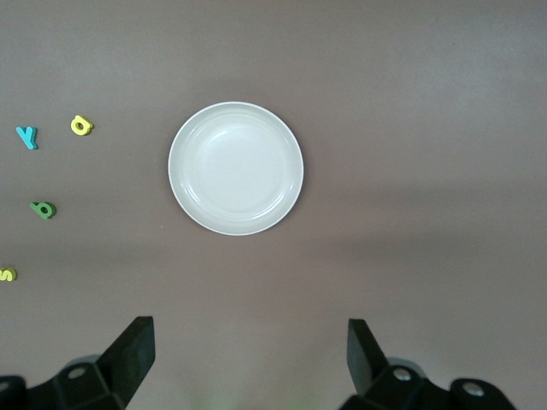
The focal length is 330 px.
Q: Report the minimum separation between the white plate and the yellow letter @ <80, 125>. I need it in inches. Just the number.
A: 4.8
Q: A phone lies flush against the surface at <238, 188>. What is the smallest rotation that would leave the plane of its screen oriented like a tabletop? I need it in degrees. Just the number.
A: 1
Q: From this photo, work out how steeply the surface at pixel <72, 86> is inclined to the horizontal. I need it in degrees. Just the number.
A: 0
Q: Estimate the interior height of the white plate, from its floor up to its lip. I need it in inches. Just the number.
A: 0.6
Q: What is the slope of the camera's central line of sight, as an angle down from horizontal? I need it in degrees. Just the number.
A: 76
